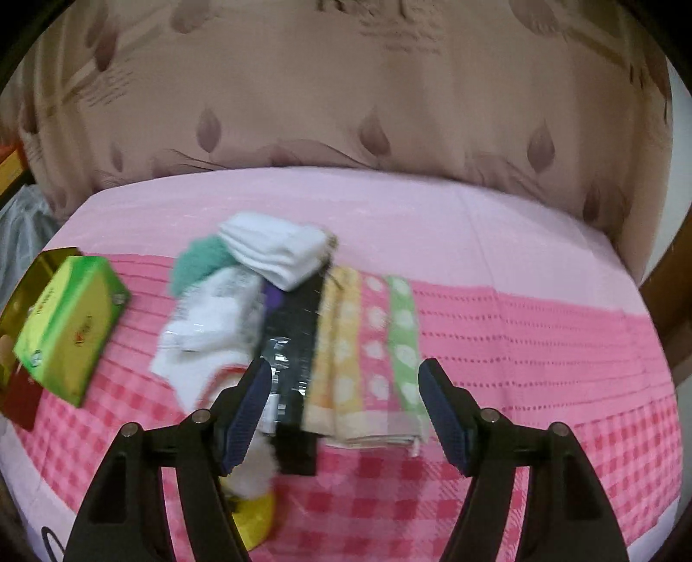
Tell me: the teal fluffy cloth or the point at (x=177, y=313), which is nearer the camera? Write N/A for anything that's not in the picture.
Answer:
the point at (x=177, y=313)
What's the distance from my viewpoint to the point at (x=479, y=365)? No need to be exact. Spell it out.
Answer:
seven inches
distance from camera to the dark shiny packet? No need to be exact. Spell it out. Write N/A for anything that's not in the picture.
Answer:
six inches
